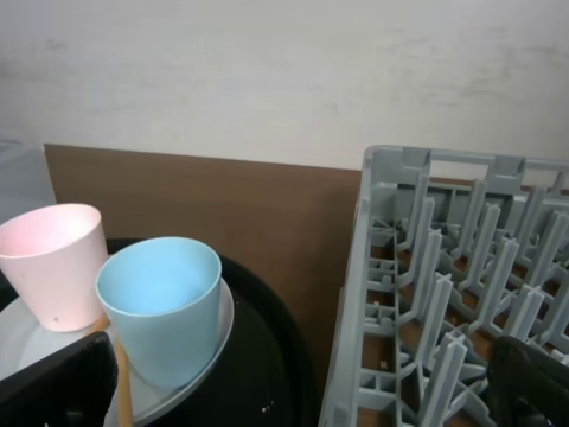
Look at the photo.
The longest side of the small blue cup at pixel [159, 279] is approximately 9 centimetres.
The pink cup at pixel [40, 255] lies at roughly 26 centimetres from the camera.
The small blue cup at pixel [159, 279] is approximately 6 centimetres in width.
